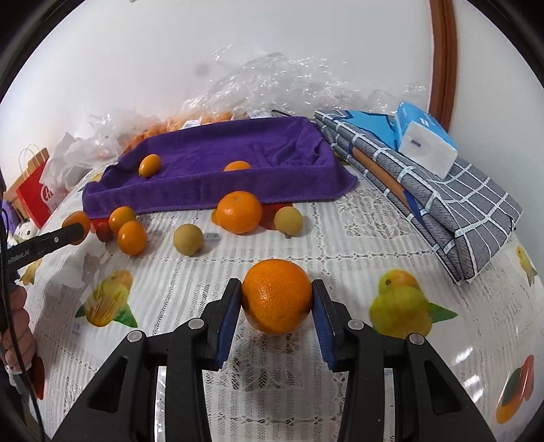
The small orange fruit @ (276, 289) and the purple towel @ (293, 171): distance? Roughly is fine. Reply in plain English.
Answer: I'd say 5 in.
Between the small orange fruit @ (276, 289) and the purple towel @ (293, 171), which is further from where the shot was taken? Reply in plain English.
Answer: The purple towel, by depth.
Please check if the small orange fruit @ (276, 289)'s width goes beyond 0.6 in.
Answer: Yes.
